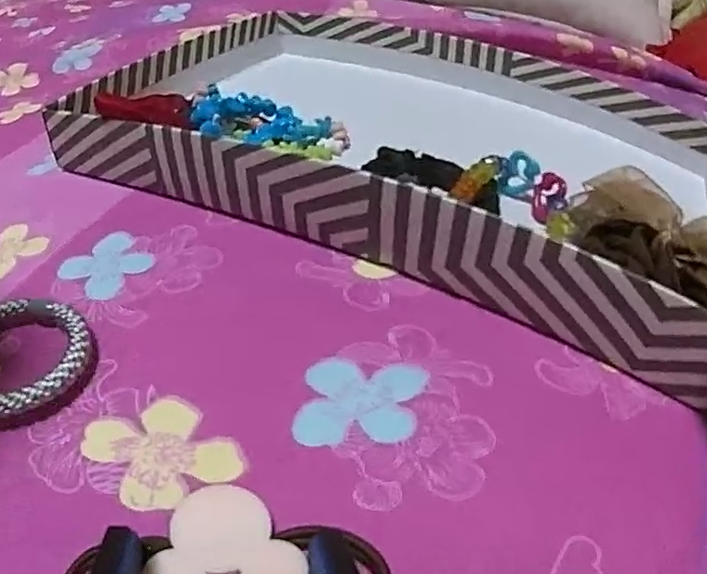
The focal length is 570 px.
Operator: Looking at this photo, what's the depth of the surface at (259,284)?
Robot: The depth is 20.0 cm.
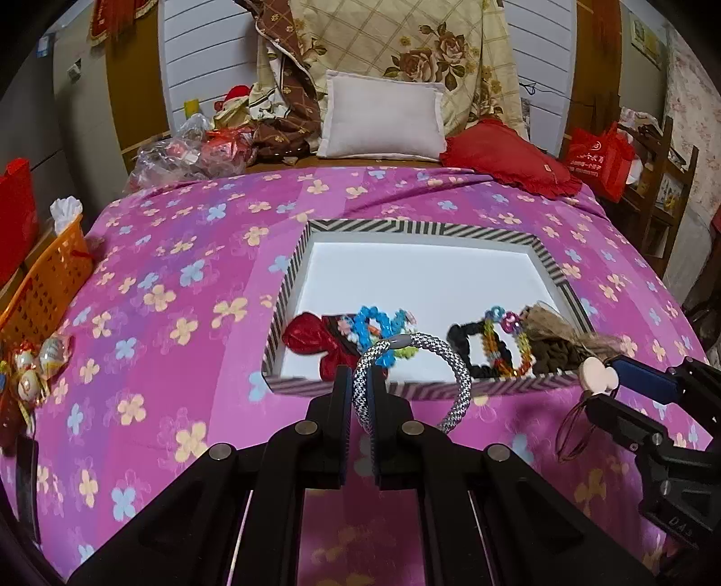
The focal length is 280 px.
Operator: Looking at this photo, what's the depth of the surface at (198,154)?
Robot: The depth is 67.4 cm.
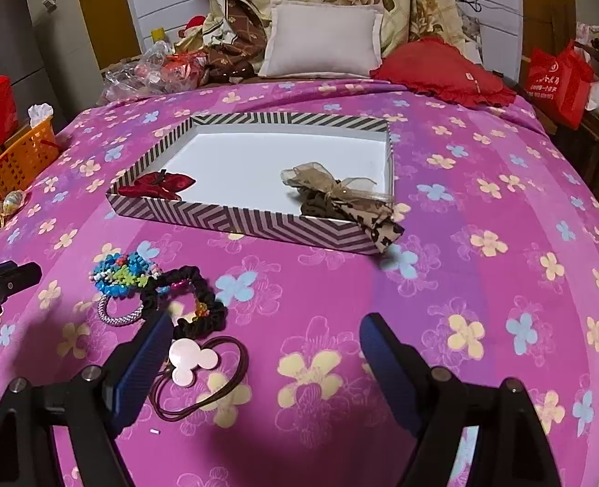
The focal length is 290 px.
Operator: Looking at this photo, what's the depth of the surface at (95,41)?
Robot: The depth is 92.2 cm.
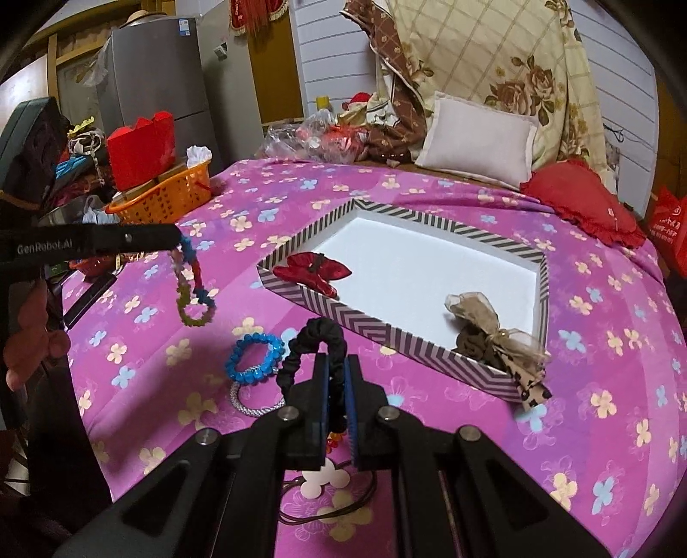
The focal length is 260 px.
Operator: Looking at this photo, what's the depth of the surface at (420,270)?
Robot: The depth is 32.7 cm.
